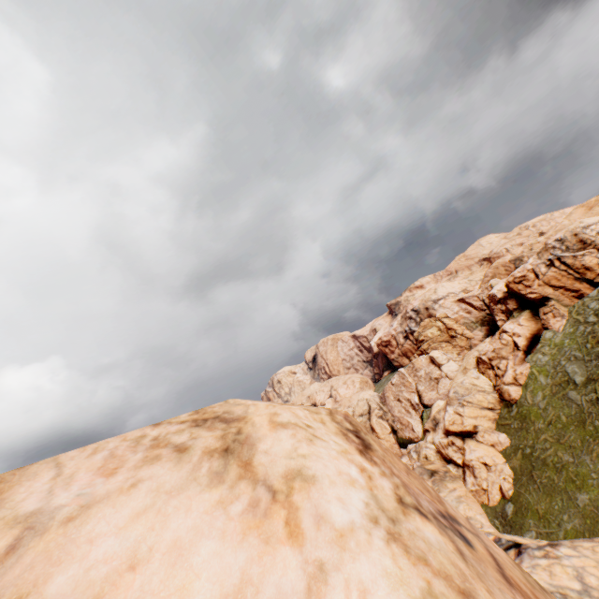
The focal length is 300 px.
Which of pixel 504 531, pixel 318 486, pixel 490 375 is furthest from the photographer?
pixel 490 375

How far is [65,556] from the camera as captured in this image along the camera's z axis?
194 cm

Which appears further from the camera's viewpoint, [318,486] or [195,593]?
[318,486]

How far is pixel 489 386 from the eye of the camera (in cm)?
3244

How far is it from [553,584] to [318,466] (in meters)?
5.03

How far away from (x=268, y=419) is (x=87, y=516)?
166 centimetres

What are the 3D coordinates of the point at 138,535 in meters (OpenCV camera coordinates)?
(-1.12, 1.64, 2.08)

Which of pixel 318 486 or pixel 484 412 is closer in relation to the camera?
pixel 318 486

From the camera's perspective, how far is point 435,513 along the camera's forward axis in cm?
288

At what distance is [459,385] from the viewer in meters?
32.8

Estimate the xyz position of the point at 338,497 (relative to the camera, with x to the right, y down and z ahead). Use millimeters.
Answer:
(314, 1601, 2422)

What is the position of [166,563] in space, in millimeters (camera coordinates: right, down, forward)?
(-854, 1693, 1918)

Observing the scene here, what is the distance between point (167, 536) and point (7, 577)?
2.92ft

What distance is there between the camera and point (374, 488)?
2.70 meters

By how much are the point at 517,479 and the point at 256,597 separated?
3090cm

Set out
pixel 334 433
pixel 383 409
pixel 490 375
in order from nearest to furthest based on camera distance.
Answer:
pixel 334 433 < pixel 490 375 < pixel 383 409

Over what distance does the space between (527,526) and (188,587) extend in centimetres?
2896

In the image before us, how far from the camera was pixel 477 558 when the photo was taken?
8.31ft

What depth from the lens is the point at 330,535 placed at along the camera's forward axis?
212cm

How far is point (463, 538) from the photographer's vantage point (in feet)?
9.00

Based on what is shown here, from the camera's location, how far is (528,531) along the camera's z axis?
2066 cm

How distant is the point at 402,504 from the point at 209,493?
1680 millimetres

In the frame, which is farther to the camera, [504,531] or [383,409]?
[383,409]
